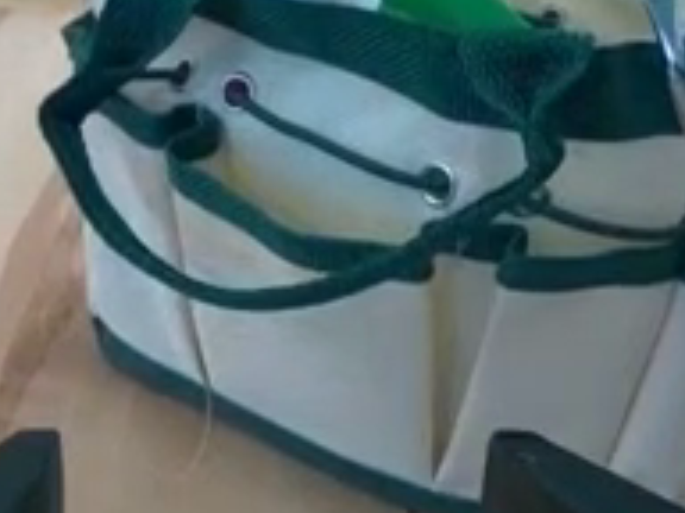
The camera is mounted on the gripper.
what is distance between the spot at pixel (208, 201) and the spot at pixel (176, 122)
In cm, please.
2.1 cm.

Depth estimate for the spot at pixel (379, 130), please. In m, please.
0.259 m.

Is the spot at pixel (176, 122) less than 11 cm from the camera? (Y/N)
N.

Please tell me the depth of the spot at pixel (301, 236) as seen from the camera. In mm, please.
278 mm.

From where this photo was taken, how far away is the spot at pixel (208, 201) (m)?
0.287 m.

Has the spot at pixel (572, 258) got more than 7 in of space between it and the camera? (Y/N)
Y.

